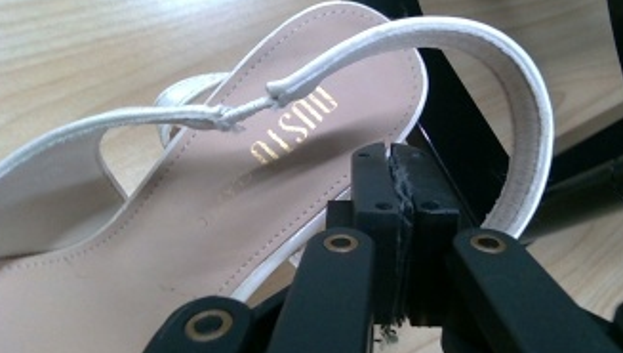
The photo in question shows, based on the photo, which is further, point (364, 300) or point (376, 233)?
point (376, 233)

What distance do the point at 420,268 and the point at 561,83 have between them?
21.6 cm

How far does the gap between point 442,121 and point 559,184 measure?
63mm

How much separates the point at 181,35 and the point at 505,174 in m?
0.162

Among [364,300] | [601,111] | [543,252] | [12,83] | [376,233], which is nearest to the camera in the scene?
[364,300]

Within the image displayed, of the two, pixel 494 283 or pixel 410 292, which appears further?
pixel 410 292

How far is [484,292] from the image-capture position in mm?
61

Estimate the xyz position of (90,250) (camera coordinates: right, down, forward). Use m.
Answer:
(-0.071, 0.024, 0.140)

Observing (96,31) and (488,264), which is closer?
(488,264)

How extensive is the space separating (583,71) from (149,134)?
25.3 centimetres

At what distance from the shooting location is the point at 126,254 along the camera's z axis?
0.464 feet

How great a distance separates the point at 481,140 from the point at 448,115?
0.064 ft

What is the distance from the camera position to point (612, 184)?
120 millimetres

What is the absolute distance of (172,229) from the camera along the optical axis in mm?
145

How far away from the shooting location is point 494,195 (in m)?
0.181

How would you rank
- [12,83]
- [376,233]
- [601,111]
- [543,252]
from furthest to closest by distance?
1. [601,111]
2. [543,252]
3. [12,83]
4. [376,233]

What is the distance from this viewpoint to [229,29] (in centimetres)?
19.8

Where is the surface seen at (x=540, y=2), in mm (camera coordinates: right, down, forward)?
(151, -115, 259)

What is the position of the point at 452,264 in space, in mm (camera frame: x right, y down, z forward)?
(26, 16, 75)

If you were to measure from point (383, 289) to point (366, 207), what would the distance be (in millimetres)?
17

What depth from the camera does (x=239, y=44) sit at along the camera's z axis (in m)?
0.196

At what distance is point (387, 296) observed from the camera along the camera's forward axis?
8.3 cm

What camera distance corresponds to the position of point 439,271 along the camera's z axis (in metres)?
0.082
